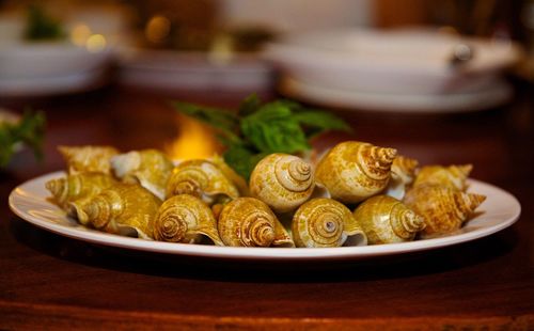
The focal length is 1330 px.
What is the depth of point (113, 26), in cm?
191.6
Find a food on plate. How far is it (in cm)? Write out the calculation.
Pixel: (120, 210)
Edge pixels: (71, 205), (157, 211)
Size in pixels = √((157 − 71)² + (211 − 205)²) = 86 px
Real size ≈ 5.0 cm
Distance = focal length × real size / size in pixels = 1330 × 5.0 / 86 = 77.3 cm
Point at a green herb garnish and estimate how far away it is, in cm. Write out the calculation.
Pixel: (263, 128)
Edge pixels: (179, 111), (348, 128)
Size in pixels = √((348 − 179)² + (128 − 111)²) = 170 px
Real size ≈ 10.6 cm
Distance = focal length × real size / size in pixels = 1330 × 10.6 / 170 = 82.9 cm
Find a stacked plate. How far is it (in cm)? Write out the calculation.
Pixel: (393, 71)
Edge pixels: (267, 58), (511, 64)
Size in pixels = √((511 − 267)² + (64 − 58)²) = 244 px
Real size ≈ 25.3 cm
Distance = focal length × real size / size in pixels = 1330 × 25.3 / 244 = 137.9 cm
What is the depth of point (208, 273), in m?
0.750
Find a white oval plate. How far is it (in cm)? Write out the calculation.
Pixel: (69, 227)
Edge pixels: (10, 206), (509, 223)
Size in pixels = √((509 − 10)² + (223 − 206)²) = 499 px
Real size ≈ 29.6 cm
Distance = focal length × real size / size in pixels = 1330 × 29.6 / 499 = 78.9 cm
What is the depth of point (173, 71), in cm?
159.4
